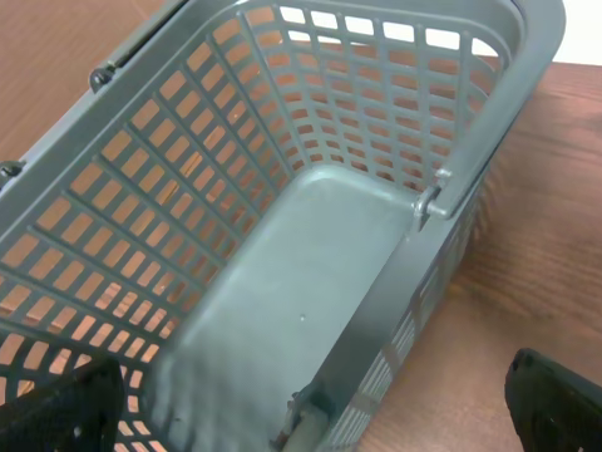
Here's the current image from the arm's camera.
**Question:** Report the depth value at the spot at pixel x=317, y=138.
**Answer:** roughly 47.7 centimeters

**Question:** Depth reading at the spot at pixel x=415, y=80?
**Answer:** roughly 33.0 centimeters

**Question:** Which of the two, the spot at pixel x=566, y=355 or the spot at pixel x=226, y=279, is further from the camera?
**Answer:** the spot at pixel x=226, y=279

